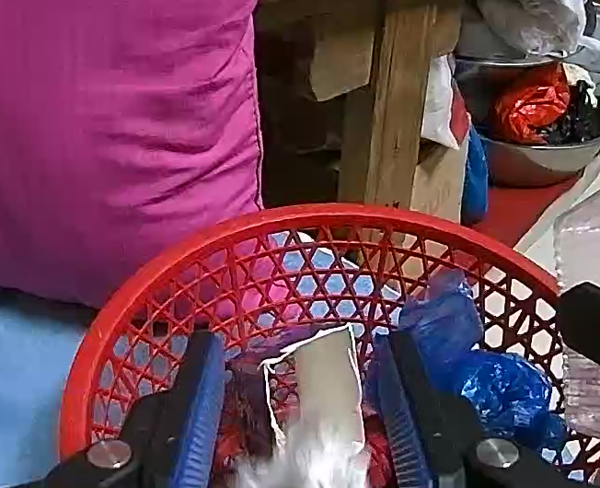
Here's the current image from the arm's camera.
<question>At which pixel can you see the magenta pillow, and how far away, in centimeters?</question>
<answer>(x=68, y=12), 25.4 cm</answer>
<question>What's the z-distance of the point at (x=171, y=178) from the camera? (in centimeters)</question>
<answer>The point at (x=171, y=178) appears at a camera distance of 30.0 cm.</answer>
